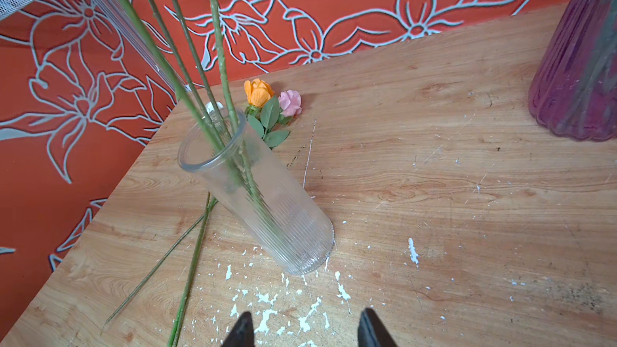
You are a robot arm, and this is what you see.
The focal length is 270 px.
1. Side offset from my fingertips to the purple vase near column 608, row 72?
right: 27.5 centimetres
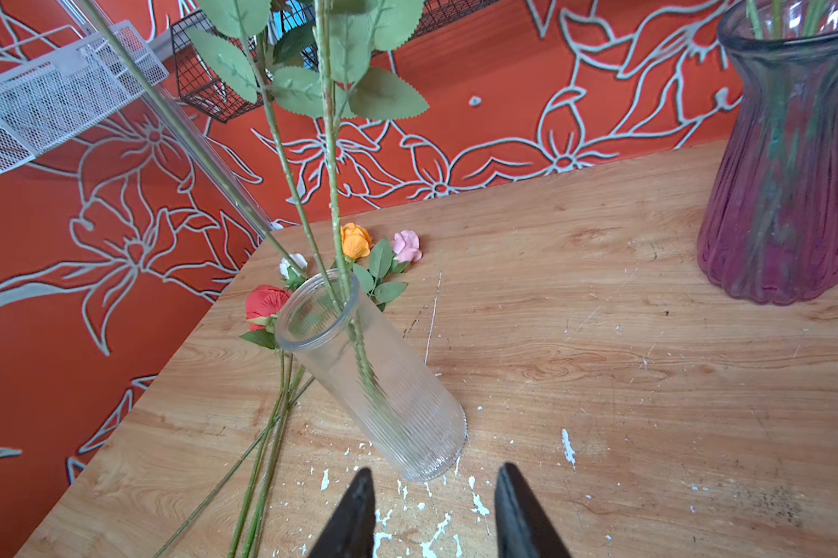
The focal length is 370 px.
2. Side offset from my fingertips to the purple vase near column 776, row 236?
right: 27.2 centimetres
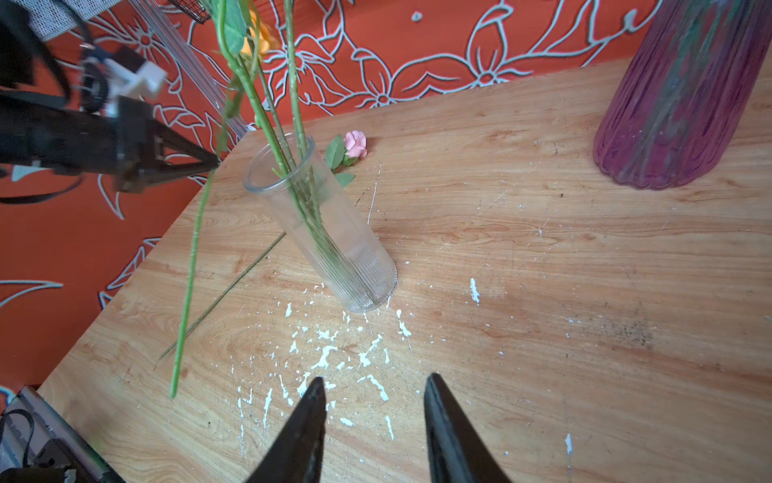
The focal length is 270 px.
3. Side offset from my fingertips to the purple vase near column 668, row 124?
right: 27.8 centimetres
